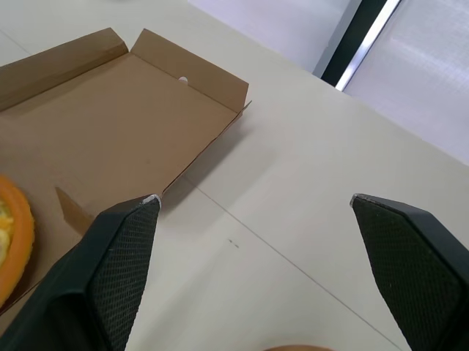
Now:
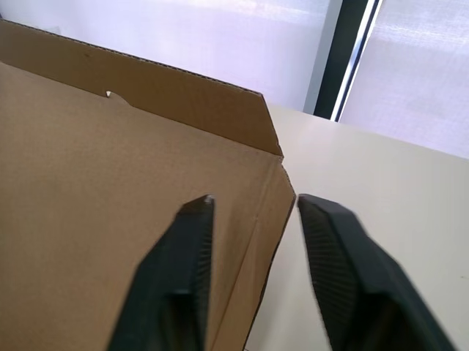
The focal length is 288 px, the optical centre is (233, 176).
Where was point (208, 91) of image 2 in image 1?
on the gripper
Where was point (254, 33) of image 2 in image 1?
out of view
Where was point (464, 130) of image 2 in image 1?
[444, 134]
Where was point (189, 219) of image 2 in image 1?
on the gripper
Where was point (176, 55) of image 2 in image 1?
out of view
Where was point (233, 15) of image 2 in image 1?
out of view
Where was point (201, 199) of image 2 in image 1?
on the gripper
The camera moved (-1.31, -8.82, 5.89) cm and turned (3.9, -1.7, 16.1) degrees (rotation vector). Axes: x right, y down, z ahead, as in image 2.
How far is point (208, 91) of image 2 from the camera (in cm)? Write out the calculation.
Match in image 1: it moves with the camera, so can't triangulate
Depth by eye ≈ 11.8 cm
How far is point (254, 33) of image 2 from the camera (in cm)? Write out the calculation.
Match in image 1: out of view, so can't triangulate
Depth by eye ≈ 63.9 cm
